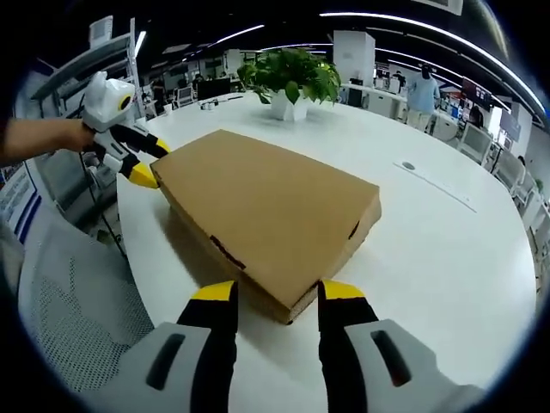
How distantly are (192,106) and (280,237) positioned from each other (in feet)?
4.852

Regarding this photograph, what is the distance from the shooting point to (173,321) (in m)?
0.152

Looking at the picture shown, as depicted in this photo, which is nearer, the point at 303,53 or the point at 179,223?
the point at 179,223

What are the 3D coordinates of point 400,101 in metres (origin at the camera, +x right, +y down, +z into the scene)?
(2.053, -1.694, 2.117)

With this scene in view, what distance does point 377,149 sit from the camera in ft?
1.483

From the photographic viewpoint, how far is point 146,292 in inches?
6.88

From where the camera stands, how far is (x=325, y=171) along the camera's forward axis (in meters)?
0.187

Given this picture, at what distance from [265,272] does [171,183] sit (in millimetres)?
163

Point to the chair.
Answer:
(76, 292)

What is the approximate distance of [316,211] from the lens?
0.146m

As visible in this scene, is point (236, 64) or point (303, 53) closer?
point (303, 53)

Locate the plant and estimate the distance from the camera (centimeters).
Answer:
[292, 82], 46.1 centimeters

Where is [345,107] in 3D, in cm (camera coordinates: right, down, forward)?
(38.2, -52.8, 85.2)

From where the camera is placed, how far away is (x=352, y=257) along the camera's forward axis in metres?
0.213

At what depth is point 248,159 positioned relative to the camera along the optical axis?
216mm

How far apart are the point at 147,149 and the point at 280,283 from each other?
0.990 ft

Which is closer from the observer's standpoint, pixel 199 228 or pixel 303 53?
pixel 199 228

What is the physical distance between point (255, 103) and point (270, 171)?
937 millimetres

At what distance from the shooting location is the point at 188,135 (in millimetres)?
601
